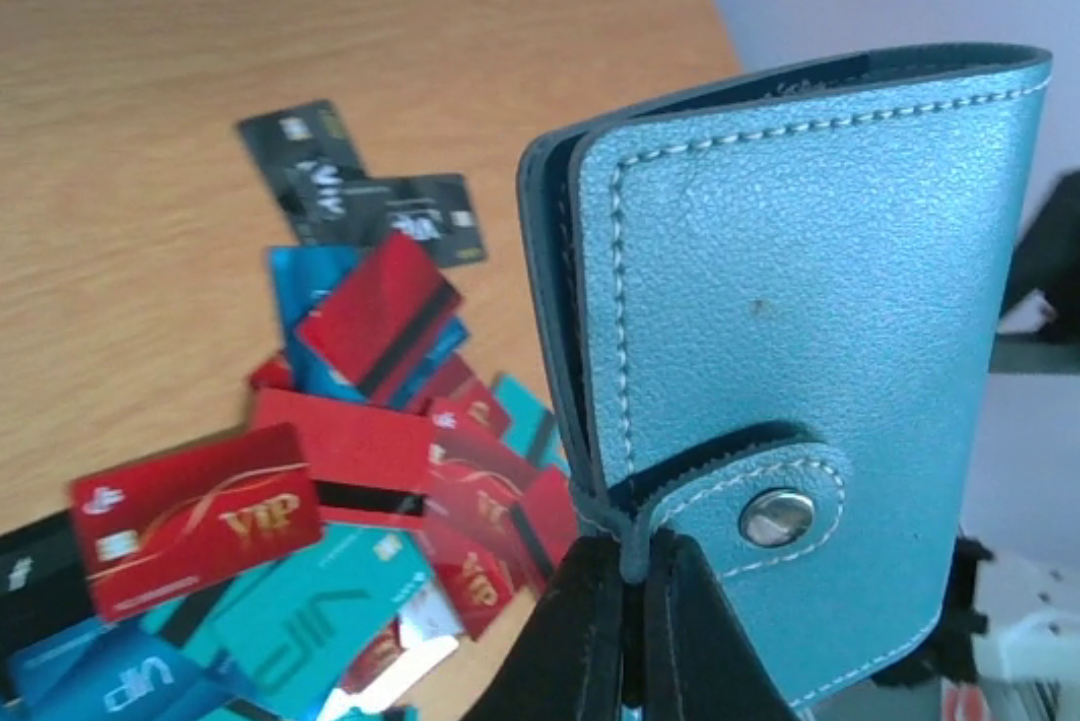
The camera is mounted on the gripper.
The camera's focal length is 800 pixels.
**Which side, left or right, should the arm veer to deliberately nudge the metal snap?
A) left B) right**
B)

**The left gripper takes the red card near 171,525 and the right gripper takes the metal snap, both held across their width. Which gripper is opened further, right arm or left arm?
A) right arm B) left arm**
B)

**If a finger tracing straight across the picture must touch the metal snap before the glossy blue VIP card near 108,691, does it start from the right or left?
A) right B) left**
A)

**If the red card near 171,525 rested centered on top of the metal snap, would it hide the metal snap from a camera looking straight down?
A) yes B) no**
A)

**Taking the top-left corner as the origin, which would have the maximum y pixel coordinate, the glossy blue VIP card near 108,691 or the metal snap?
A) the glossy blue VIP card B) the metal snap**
A)

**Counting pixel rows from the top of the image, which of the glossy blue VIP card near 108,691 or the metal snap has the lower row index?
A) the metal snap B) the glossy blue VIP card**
A)

